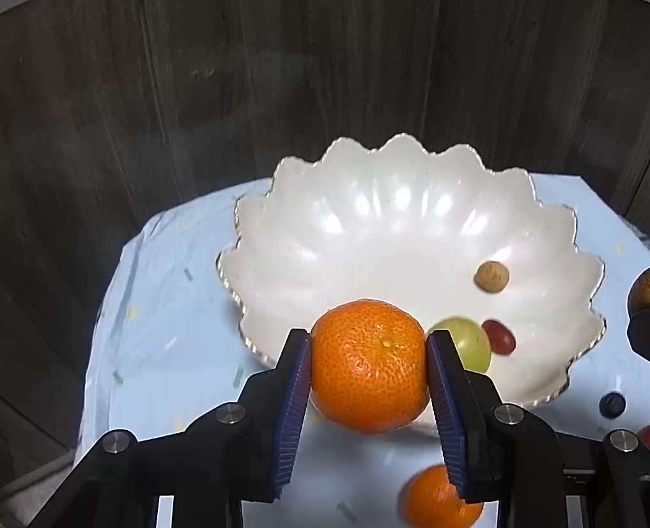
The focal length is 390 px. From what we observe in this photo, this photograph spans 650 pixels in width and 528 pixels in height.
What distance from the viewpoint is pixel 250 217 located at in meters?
0.300

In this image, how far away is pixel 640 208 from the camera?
15.54 inches

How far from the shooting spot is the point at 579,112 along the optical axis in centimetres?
41.1

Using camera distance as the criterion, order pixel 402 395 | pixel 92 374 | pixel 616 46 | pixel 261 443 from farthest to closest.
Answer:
1. pixel 616 46
2. pixel 92 374
3. pixel 402 395
4. pixel 261 443

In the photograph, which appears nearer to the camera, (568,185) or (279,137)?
(568,185)

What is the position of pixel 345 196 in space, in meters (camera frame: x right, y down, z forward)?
(0.019, -0.063, 0.362)

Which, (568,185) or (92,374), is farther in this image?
(568,185)

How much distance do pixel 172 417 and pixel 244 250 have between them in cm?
13.2

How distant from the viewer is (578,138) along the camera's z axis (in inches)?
16.97

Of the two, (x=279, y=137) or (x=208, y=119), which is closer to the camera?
(x=208, y=119)

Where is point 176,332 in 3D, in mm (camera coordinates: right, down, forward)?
(-119, 55, 295)

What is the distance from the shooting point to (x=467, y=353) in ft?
0.754

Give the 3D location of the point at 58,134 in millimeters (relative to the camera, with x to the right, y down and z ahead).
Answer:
(-274, -123, 316)

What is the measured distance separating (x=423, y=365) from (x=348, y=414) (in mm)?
26

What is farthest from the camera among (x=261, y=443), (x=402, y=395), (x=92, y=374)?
(x=92, y=374)

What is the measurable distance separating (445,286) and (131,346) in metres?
0.263

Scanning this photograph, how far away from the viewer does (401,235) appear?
364 mm

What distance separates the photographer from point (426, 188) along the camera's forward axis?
369 millimetres

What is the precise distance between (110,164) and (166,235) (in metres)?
0.109

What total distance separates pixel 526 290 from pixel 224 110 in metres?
0.374

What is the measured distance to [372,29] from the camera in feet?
1.548

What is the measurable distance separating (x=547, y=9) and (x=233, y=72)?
40.6 centimetres

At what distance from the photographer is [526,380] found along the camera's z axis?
0.751 ft
